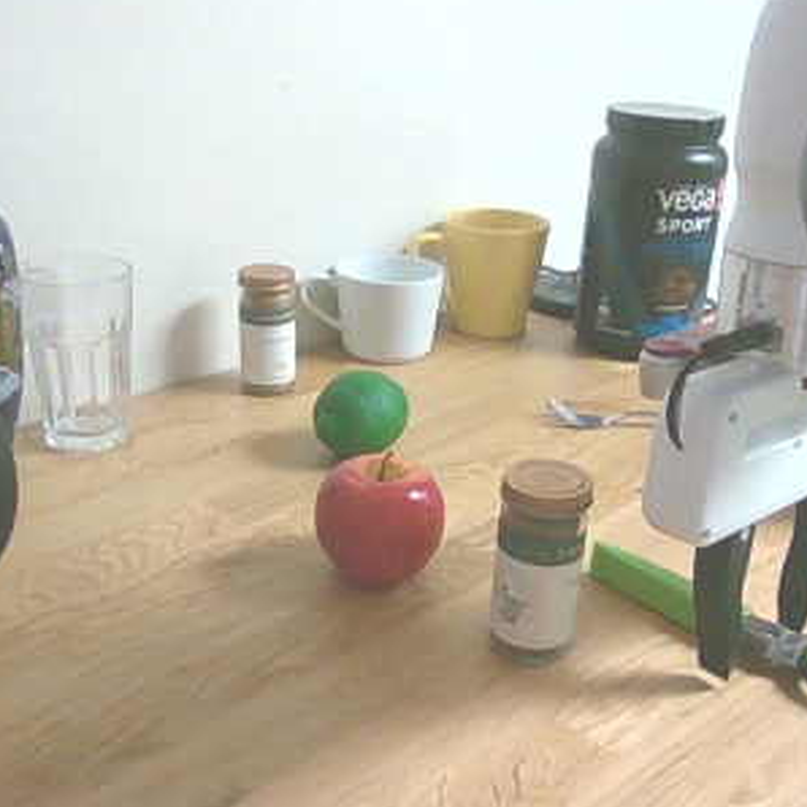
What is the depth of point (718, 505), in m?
0.49
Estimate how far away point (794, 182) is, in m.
0.47
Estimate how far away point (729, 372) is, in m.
0.48
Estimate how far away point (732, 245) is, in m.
0.51
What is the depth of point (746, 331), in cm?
48.8
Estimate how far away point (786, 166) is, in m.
0.47
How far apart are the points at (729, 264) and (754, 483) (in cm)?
10.6
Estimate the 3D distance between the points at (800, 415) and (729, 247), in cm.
8.9
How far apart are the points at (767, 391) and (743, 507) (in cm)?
5.7
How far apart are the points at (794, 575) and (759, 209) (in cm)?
23.1
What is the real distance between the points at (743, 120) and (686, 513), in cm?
18.3
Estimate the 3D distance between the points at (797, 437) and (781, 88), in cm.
16.5
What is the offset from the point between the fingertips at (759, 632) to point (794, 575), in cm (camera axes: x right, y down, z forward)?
2.7, -2.9, 2.0
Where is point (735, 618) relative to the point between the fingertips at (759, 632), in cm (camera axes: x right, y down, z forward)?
-2.8, -1.6, -4.7
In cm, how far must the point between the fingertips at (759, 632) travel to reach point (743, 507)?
12.3
